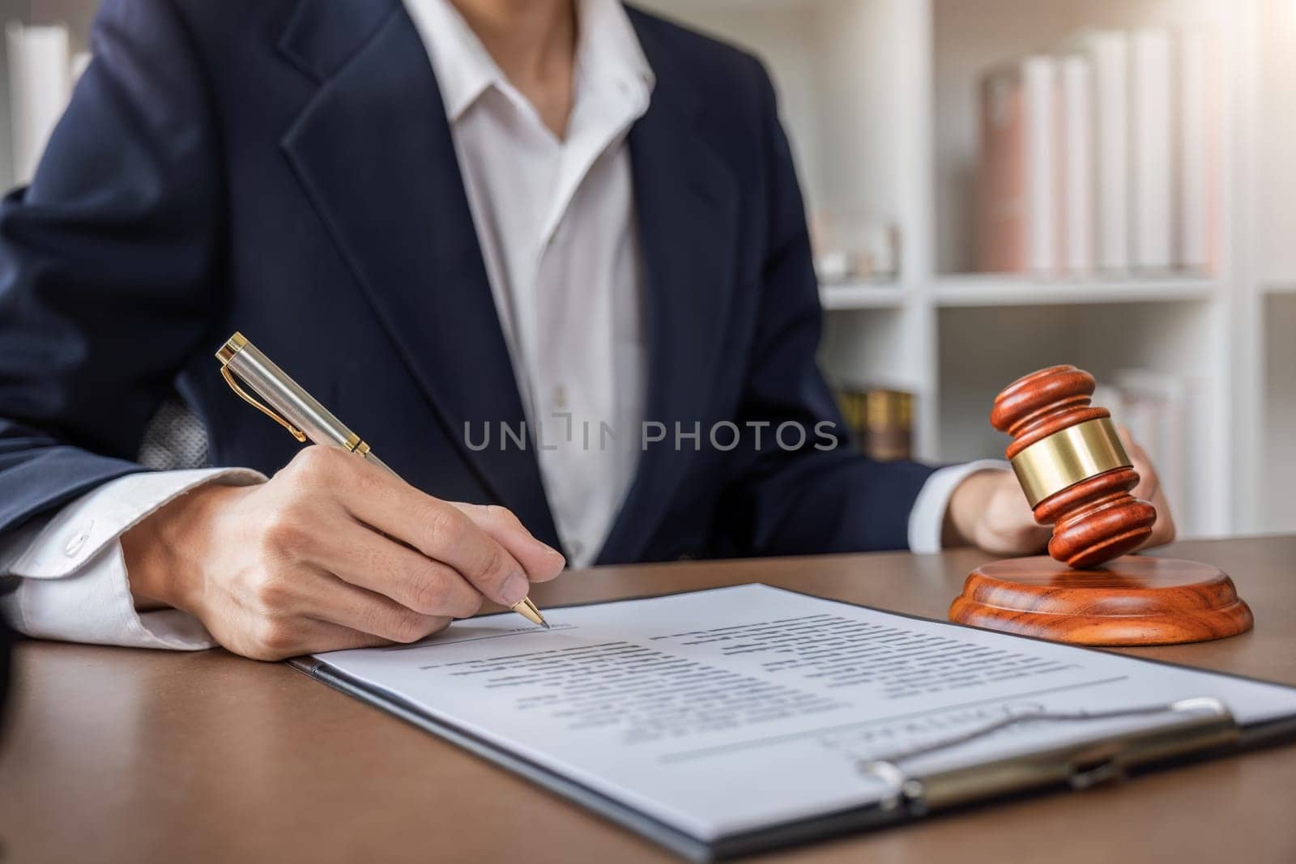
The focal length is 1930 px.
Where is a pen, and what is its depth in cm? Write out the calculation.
Position in the image: (304, 416)
Opposite edges: (222, 346), (548, 626)
Apparent size = √((548 − 222)² + (626 − 346)²) = 430 px
Actual size ≈ 13.2 cm
Distance from the camera = focal length × actual size / apparent size = 1930 × 13.2 / 430 = 59.2 cm
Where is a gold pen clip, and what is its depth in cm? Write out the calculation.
Position in the image: (244, 394)
Opposite edges: (220, 346), (304, 443)
Apparent size = √((304 − 220)² + (443 − 346)²) = 128 px
Actual size ≈ 3.8 cm
Distance from the camera = focal length × actual size / apparent size = 1930 × 3.8 / 128 = 57.3 cm
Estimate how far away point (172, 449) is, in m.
0.829
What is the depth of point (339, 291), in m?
0.824
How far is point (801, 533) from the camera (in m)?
0.909
